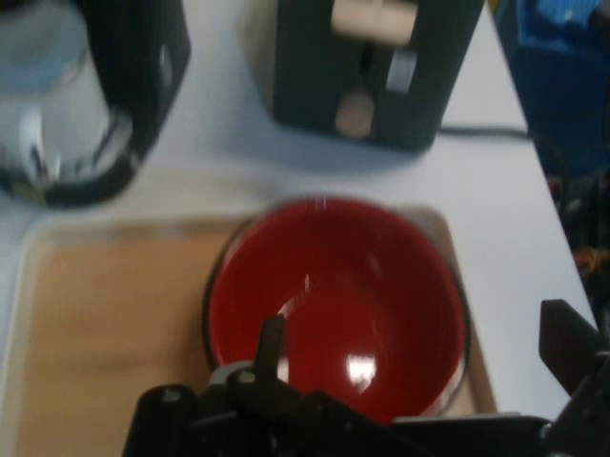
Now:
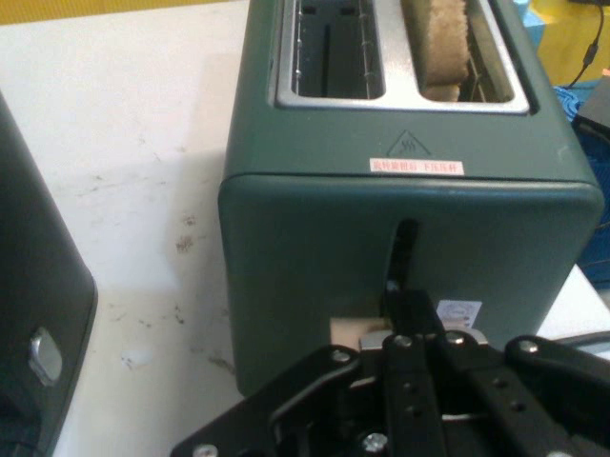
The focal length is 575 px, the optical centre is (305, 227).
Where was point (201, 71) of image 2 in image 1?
out of view
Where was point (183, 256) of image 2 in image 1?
[248, 39]
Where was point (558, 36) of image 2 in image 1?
out of view
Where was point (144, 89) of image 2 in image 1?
out of view
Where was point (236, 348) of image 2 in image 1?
[275, 80]
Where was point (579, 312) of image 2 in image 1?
[502, 121]
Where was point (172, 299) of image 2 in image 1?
[237, 64]
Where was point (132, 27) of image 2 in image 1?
out of view
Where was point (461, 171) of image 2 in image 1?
out of view
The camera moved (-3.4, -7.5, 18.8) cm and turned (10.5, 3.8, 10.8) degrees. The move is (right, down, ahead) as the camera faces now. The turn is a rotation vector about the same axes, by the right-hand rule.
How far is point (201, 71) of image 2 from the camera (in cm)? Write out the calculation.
Match in image 1: out of view, so can't triangulate
Depth by eye ≈ 49.3 cm
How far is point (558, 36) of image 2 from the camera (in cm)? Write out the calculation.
Match in image 1: out of view, so can't triangulate
Depth by eye ≈ 108.4 cm
